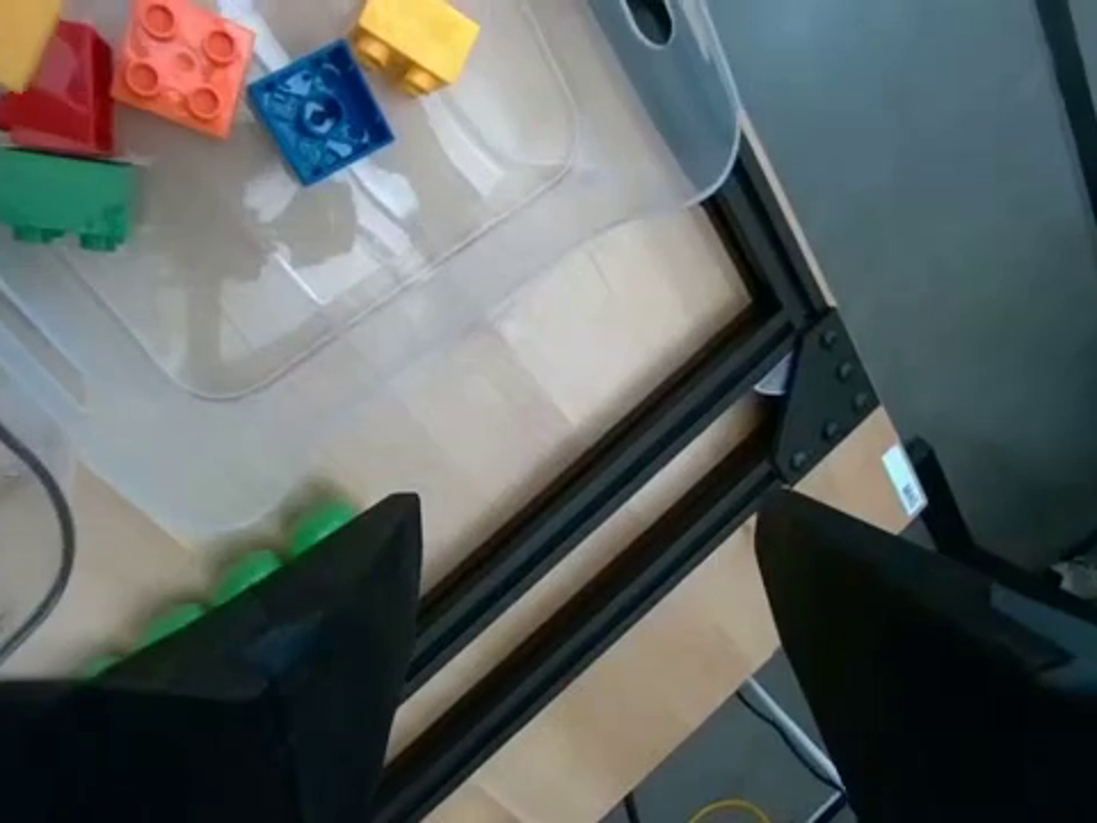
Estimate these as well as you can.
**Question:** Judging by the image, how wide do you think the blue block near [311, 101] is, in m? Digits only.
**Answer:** 0.032

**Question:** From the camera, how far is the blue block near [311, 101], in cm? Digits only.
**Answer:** 22.6

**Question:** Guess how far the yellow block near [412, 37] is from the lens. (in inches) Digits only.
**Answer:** 8.4

